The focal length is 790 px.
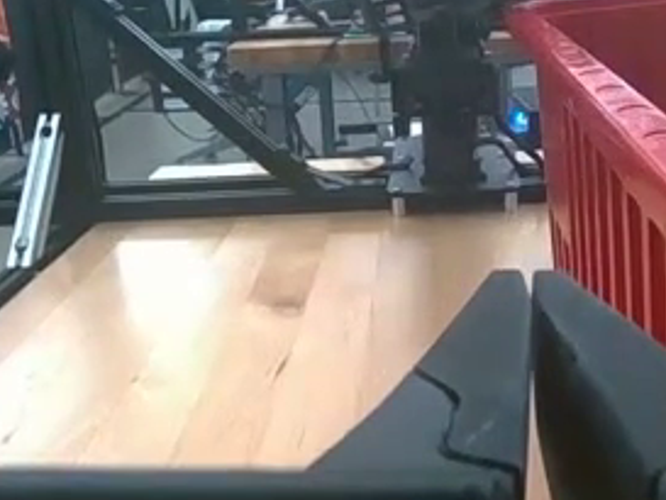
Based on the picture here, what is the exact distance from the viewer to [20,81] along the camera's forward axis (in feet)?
2.56

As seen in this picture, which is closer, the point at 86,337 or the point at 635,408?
the point at 635,408

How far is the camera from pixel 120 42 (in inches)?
29.92

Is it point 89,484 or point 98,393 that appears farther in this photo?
point 98,393

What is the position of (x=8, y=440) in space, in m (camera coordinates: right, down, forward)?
(-0.174, 0.102, 0.475)

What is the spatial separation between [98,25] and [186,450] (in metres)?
0.47

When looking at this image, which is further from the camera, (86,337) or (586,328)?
(86,337)

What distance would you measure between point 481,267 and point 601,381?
0.56 m

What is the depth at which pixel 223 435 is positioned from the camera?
45.2 centimetres

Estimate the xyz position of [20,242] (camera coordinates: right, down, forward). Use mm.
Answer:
(-262, -9, 727)

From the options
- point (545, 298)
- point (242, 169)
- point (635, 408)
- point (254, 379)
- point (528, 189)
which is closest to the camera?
point (635, 408)

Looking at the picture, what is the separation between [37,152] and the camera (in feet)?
2.49

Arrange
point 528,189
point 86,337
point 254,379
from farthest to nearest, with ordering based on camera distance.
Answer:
point 528,189
point 86,337
point 254,379

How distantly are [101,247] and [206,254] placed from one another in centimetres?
10.4

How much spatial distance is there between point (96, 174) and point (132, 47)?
0.13 m

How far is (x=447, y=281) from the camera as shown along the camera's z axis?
0.60m

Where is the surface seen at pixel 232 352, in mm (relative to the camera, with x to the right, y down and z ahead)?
(-62, 65, 539)

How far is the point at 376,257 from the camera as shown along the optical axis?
664 millimetres

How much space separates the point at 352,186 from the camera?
0.77 m

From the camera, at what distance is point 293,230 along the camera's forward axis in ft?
2.43

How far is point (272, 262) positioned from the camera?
676mm

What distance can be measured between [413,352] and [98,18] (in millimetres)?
457

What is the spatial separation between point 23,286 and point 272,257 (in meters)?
0.20
